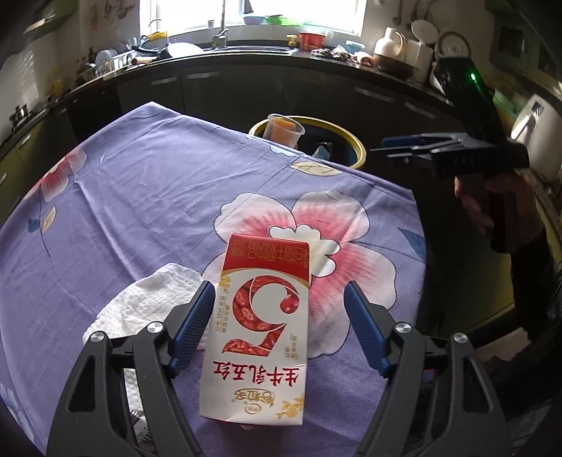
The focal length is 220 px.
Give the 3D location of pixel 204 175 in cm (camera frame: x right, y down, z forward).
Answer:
(-8.5, -6.2, 23.2)

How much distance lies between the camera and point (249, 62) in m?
0.557

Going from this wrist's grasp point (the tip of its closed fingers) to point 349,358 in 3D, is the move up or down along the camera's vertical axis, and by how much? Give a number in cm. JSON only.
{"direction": "down", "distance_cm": 5.4}

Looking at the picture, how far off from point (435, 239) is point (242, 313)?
119.3cm

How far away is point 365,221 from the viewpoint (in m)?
0.205

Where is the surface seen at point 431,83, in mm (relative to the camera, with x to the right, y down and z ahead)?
(749, -725, 677)

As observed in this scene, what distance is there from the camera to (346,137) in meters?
0.432

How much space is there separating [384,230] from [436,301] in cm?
92.5

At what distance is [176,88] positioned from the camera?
0.651m

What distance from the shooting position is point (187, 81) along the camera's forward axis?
2.060 feet

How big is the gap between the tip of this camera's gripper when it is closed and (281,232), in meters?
0.067

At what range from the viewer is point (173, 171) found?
23.6 cm

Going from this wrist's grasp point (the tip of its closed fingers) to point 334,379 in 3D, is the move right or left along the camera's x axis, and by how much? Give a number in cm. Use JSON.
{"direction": "right", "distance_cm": 3.7}

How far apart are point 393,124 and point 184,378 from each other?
847 mm

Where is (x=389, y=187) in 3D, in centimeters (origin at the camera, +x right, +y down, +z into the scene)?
(13.0, -5.0, 22.9)

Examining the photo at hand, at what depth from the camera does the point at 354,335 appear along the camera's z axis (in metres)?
0.136

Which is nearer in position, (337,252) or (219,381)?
(219,381)

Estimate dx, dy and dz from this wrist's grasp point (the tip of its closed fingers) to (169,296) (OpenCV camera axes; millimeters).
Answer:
(-78, 12, 4)

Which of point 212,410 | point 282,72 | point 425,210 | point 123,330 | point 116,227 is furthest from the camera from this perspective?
point 425,210

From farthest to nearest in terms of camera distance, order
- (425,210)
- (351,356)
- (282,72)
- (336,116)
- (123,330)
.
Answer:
(425,210)
(336,116)
(282,72)
(351,356)
(123,330)

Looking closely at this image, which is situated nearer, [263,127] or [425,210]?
[263,127]

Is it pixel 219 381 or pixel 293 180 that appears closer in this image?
pixel 219 381

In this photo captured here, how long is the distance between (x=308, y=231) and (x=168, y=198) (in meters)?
0.147

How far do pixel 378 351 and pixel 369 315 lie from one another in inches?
0.73

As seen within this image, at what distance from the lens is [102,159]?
0.831 feet

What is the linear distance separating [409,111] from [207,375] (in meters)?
0.842

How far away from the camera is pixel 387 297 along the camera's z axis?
0.155 m
